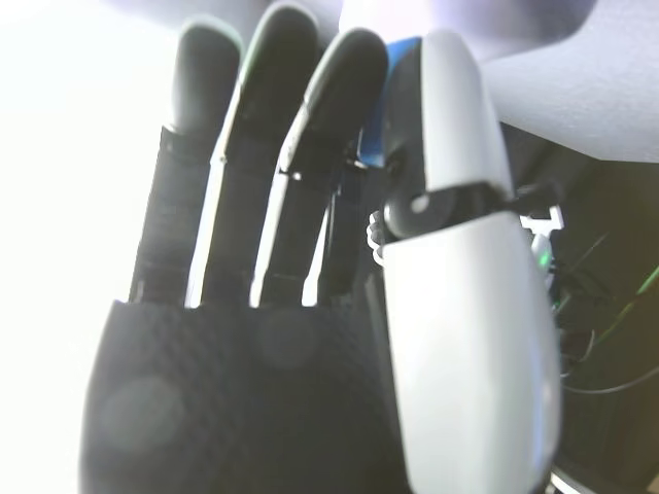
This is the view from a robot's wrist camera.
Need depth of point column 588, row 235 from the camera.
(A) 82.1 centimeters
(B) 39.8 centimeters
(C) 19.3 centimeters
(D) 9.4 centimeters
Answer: (A) 82.1 centimeters
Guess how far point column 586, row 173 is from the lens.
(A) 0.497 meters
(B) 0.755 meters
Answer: (B) 0.755 meters
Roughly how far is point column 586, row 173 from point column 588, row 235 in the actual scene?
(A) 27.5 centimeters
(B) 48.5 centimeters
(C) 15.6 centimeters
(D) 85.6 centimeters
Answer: (C) 15.6 centimeters
